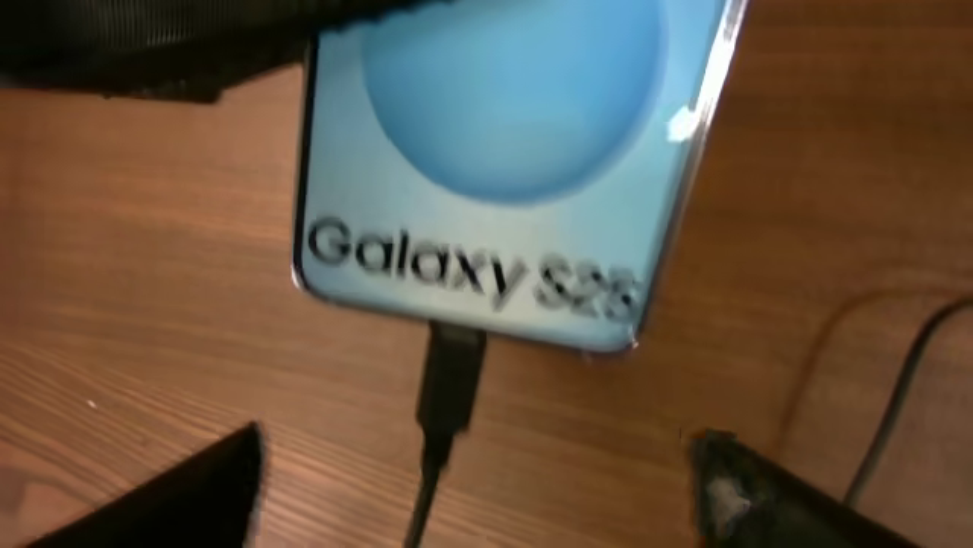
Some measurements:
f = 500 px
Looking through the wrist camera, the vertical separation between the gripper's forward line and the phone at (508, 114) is 6.1 cm up.
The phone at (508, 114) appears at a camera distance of 8.0 cm.
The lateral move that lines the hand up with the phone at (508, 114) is 0.4 cm right.
